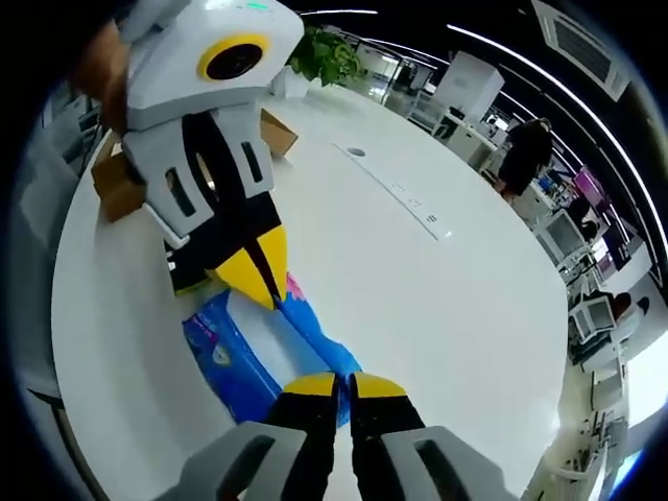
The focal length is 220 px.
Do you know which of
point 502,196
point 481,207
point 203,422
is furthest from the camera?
point 502,196

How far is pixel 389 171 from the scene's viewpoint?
0.416 metres

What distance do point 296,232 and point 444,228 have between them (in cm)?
26.0

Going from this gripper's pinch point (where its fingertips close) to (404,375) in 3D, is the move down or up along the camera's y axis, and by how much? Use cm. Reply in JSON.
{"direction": "down", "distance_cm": 4.8}

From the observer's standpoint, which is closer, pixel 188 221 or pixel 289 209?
pixel 188 221

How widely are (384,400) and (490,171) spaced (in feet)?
10.348

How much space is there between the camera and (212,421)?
0.387 ft

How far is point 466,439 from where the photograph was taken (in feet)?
0.523

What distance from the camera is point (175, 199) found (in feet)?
0.256

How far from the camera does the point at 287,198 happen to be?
27.6cm

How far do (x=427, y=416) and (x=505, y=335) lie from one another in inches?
7.83

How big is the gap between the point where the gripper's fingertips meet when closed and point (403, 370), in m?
0.092

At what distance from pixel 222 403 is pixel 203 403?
0.059 ft

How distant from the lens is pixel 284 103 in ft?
1.729

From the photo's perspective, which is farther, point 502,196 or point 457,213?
point 502,196

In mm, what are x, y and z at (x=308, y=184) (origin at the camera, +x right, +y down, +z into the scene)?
(-51, -125, 307)

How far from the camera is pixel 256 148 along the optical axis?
4.19 inches

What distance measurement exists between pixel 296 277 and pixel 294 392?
145 mm

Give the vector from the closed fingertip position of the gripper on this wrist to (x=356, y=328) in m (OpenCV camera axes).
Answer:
(0.001, 0.002, 0.077)

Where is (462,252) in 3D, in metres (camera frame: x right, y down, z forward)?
(0.205, -0.028, 0.338)

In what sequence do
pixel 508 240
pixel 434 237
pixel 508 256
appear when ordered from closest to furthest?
pixel 434 237, pixel 508 256, pixel 508 240

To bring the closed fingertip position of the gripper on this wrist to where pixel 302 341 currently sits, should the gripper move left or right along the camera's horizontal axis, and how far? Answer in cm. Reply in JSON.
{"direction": "left", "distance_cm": 3.7}

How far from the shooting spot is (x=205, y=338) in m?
0.120

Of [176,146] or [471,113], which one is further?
[471,113]

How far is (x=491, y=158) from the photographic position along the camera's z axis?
7.178ft

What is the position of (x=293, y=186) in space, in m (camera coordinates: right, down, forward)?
(-0.070, -0.118, 0.295)

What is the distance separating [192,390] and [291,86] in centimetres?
82.5
